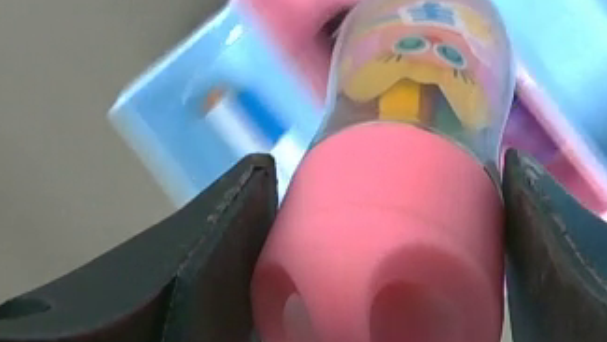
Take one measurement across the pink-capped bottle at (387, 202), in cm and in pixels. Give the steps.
Actual size ≈ 3.7 cm
Edge pixels: (284, 198), (501, 207)
Size in pixels = √((501 − 284)² + (207 − 198)²) = 217 px
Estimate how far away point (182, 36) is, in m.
0.38
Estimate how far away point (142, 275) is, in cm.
8.5
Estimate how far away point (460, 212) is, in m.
0.12
